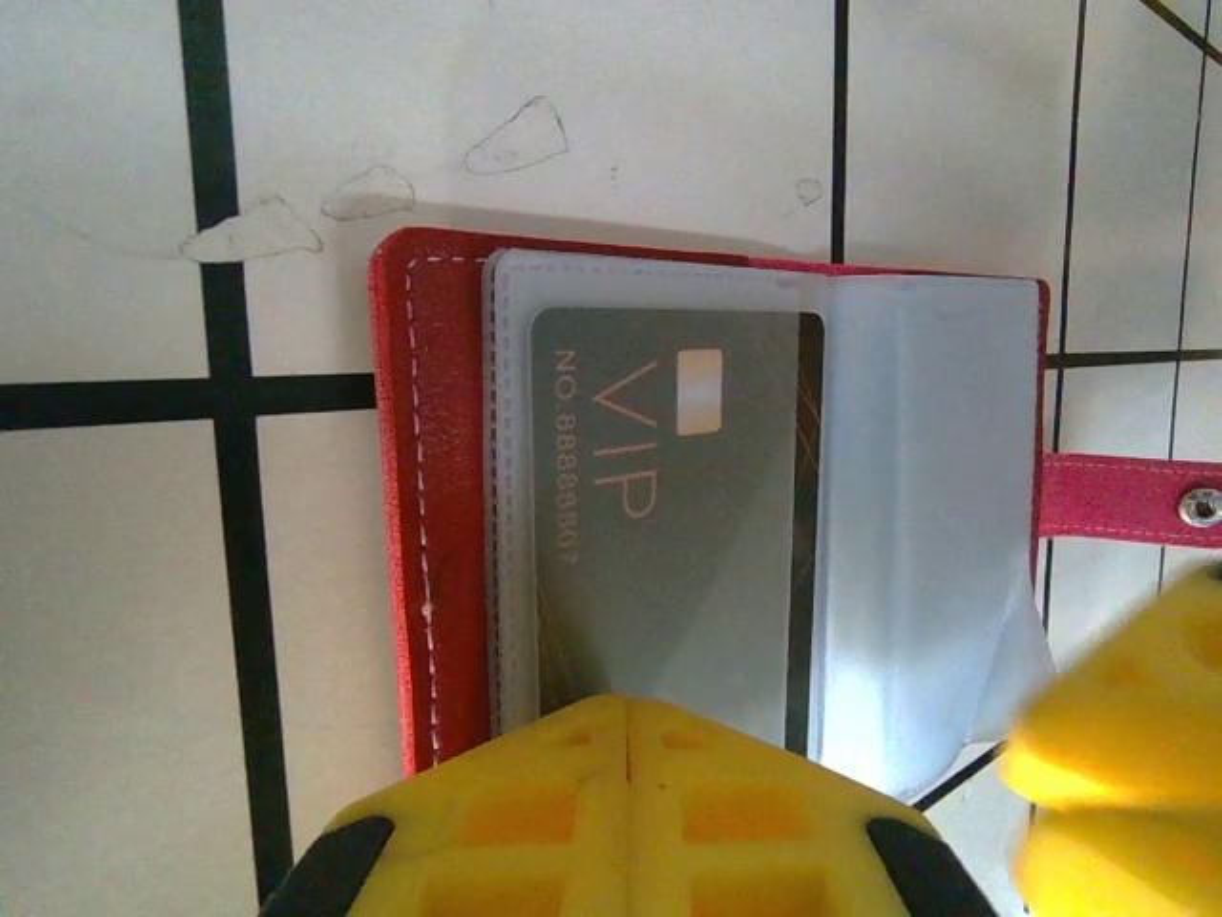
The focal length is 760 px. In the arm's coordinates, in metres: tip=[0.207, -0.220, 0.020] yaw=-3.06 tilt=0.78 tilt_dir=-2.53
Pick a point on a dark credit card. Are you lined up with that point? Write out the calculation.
Dark credit card: at (669, 516)
Spot straight below the gripper: (559, 706)
Error right in the picture ≈ 0.008 m
Error up in the picture ≈ 0.027 m
Picture right, in the arm's axes = (cos(yaw), sin(yaw)) = (cos(-3.06), sin(-3.06)) = (-0.997, -0.082)
Picture up, in the arm's axes = (-sin(yaw), cos(yaw)) = (0.082, -0.997)
Move = error right × picture right + error up × picture up = 0.008 × (-0.997, -0.082) + 0.027 × (0.082, -0.997) = (-0.006, -0.028) m
Goal = tip + move = (0.207, -0.220) + (-0.006, -0.028) = (0.201, -0.248) m
Distance to move = √((-0.006)² + (-0.028)²) = 0.029 m
Lined up (within 0.02 m)? 0.029 ≥ 0.02, so no
